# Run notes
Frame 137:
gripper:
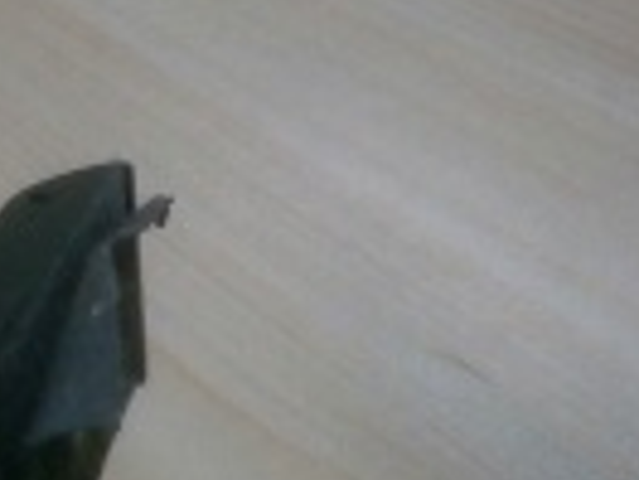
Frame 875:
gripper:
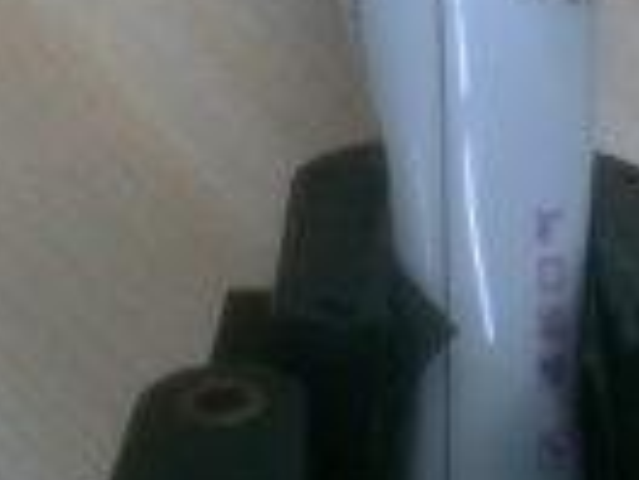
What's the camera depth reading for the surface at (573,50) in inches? 3.2 inches.
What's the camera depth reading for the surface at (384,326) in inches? 3.0 inches.
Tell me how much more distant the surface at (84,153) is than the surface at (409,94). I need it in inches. 2.0 inches.
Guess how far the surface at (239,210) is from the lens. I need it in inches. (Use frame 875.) 5.2 inches.
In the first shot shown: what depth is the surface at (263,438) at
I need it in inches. 5.8 inches.
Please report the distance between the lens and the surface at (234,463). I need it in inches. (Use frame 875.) 2.6 inches.
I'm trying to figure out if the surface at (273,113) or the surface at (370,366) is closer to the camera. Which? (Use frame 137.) The surface at (370,366).
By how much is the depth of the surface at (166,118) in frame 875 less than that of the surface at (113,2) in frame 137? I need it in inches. 2.5 inches.
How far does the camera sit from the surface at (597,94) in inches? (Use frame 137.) 6.3 inches.
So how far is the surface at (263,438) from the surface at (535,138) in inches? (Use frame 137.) 2.4 inches.
